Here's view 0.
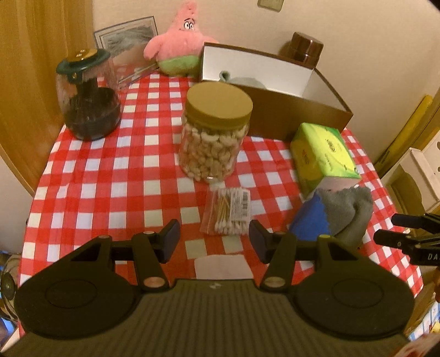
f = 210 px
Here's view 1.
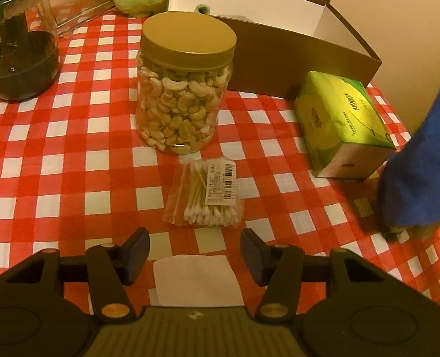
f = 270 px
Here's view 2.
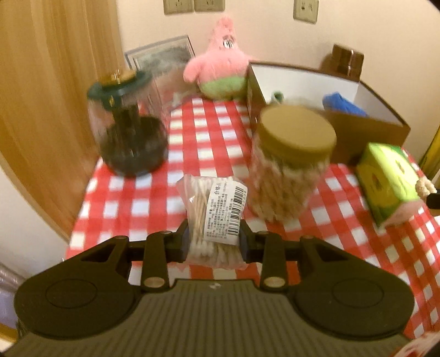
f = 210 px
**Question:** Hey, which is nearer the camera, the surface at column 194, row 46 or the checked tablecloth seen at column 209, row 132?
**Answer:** checked tablecloth seen at column 209, row 132

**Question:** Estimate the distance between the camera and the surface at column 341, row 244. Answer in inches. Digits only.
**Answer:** 9.9

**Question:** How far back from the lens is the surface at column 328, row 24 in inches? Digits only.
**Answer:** 18.3

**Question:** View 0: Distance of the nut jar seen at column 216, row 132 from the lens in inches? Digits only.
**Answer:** 10.4

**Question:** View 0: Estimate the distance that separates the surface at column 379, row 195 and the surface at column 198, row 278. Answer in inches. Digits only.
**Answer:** 18.4

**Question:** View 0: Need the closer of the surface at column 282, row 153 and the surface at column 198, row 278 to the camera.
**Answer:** surface at column 198, row 278

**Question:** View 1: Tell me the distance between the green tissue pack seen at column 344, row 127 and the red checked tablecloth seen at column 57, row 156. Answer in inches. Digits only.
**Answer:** 13.3

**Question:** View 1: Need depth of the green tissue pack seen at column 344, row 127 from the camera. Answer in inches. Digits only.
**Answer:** 11.3

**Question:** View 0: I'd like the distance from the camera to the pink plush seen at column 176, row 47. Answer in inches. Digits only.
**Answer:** 18.2

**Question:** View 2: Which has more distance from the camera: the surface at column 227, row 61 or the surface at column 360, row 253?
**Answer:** surface at column 227, row 61

